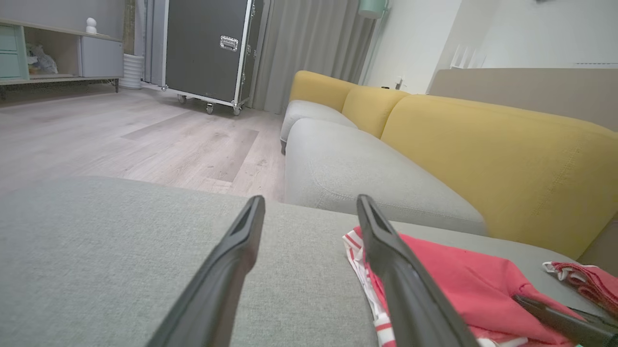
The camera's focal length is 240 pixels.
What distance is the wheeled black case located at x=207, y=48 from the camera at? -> 2.116 meters.
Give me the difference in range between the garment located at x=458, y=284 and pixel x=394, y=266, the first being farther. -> 0.161 meters.
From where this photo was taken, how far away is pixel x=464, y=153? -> 0.876 meters.
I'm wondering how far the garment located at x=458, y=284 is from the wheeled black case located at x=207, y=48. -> 2.548 meters.
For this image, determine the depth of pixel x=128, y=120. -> 1.626 meters.
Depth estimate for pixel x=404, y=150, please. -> 1.293 meters.
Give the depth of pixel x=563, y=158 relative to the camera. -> 0.576 meters.
